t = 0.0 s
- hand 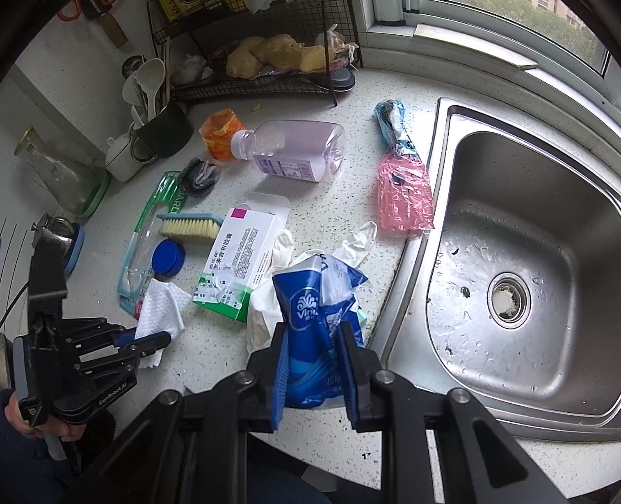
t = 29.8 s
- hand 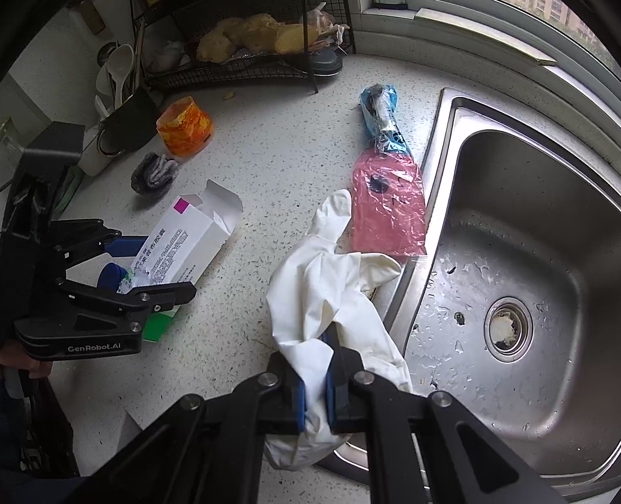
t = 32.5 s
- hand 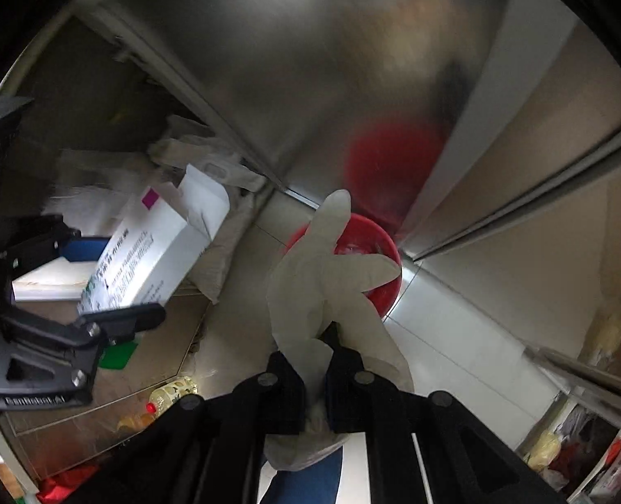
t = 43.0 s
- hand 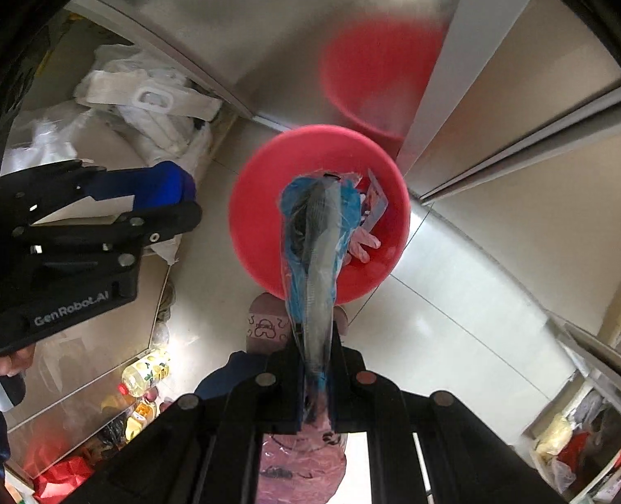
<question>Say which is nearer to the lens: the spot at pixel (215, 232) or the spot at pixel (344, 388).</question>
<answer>spot at pixel (344, 388)</answer>
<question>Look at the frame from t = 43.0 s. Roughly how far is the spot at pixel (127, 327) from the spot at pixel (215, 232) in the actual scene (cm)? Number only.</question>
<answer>31.4</answer>
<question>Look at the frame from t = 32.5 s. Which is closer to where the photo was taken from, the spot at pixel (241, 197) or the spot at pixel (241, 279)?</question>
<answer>spot at pixel (241, 197)</answer>
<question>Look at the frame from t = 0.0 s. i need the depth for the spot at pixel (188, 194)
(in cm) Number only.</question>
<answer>29.7</answer>
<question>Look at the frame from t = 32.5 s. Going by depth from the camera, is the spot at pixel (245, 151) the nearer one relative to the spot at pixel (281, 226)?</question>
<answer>yes</answer>
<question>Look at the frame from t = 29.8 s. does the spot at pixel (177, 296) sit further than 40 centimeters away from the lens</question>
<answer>no</answer>
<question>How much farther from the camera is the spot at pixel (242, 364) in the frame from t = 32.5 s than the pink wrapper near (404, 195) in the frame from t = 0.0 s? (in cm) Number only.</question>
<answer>44.1</answer>
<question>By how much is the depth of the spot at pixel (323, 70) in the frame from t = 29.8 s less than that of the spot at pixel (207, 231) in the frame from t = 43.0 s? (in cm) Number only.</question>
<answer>29.0</answer>
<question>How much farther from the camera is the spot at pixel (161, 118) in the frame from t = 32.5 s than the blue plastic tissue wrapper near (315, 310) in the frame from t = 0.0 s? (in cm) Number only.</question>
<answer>25.5</answer>
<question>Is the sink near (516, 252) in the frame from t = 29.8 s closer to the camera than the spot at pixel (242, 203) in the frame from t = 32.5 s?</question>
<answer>yes</answer>
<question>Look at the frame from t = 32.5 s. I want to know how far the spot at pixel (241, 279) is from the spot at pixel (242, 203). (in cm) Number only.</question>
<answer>23.0</answer>
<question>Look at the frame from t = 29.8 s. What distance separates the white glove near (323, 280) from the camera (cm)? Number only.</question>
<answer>10.6</answer>
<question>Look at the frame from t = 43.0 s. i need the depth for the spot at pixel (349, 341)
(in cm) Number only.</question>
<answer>52.4</answer>
